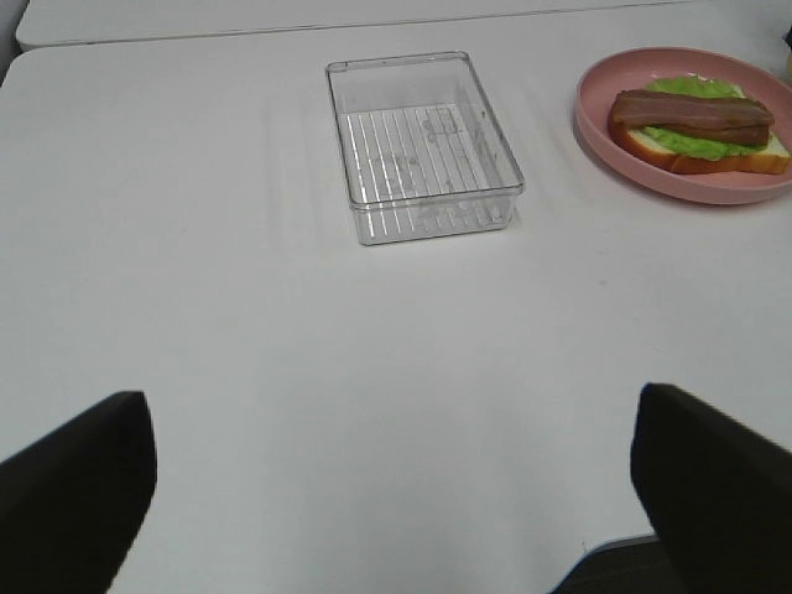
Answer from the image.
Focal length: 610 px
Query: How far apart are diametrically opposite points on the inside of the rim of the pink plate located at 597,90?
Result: approximately 193 millimetres
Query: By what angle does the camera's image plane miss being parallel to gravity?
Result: approximately 52°
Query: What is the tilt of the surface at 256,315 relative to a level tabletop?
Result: approximately 0°
